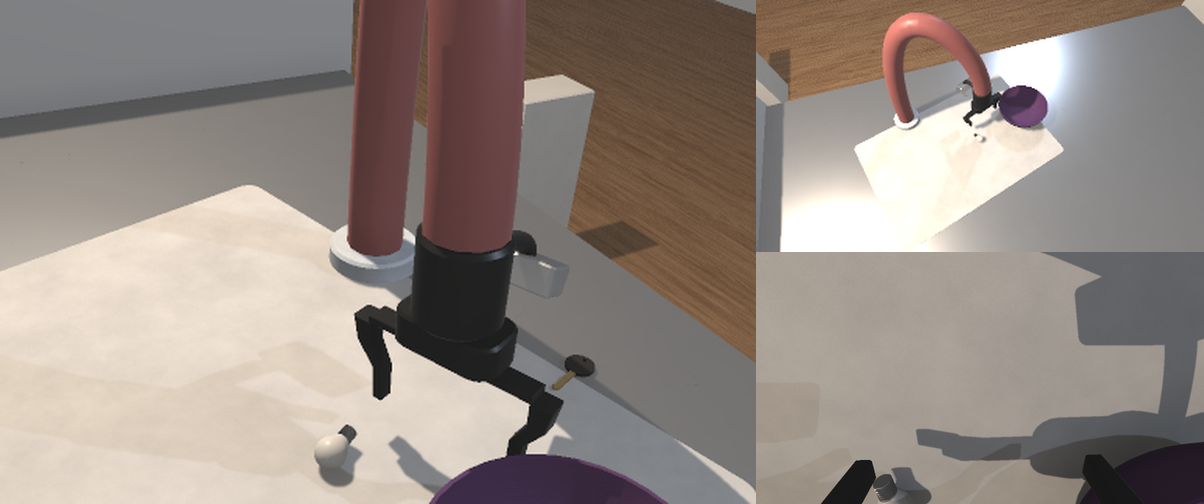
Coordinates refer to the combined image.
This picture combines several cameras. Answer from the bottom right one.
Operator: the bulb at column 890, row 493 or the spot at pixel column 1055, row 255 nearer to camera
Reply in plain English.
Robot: Looking at the bulb at column 890, row 493 and the spot at pixel column 1055, row 255, what sits nearer the lens is the spot at pixel column 1055, row 255.
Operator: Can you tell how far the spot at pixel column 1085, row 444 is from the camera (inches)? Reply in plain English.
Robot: In camera coordinates, the spot at pixel column 1085, row 444 has a depth of 5.7 inches.
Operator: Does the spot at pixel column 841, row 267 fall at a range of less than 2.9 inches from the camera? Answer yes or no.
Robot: no
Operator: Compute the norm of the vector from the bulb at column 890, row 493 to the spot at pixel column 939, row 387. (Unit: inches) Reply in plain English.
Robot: The real-world distance between the bulb at column 890, row 493 and the spot at pixel column 939, row 387 is approximately 3.0 inches.
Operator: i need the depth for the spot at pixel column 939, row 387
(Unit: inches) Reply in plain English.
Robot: The depth of the spot at pixel column 939, row 387 is 4.9 inches.
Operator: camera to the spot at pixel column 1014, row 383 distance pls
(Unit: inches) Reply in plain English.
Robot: The spot at pixel column 1014, row 383 sits 4.9 inches from the camera.
